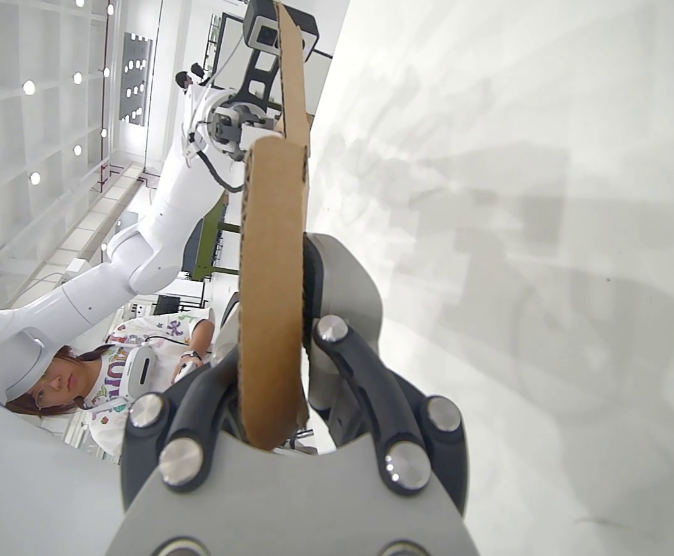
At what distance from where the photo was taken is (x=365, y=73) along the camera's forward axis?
1.299 feet

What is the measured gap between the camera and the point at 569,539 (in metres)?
0.15

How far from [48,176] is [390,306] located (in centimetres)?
685.1

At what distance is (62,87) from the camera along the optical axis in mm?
4108

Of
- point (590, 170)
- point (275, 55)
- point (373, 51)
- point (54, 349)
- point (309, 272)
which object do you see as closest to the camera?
point (309, 272)

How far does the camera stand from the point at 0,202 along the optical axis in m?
3.65

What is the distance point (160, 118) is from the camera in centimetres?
529.5

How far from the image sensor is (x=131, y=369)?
31.85 inches

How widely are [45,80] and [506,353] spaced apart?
6.60 meters

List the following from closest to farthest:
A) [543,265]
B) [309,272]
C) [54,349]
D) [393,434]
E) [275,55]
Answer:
1. [393,434]
2. [309,272]
3. [543,265]
4. [275,55]
5. [54,349]

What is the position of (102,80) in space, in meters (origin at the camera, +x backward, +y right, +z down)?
(-4.911, -4.555, -3.843)

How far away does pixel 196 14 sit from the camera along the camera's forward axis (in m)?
4.56

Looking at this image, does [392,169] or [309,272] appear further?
[392,169]

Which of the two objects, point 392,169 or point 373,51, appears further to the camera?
point 373,51

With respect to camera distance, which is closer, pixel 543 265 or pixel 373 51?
pixel 543 265

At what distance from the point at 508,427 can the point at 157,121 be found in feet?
23.17

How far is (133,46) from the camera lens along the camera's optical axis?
473.9cm

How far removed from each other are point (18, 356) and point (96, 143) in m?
7.15

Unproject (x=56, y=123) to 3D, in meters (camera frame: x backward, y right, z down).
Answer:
(-4.244, -4.777, -2.618)

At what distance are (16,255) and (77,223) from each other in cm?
116.5

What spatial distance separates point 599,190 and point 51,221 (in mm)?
7023

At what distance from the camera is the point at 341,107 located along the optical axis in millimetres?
457

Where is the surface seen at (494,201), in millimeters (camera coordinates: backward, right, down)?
(-212, 109, -54)
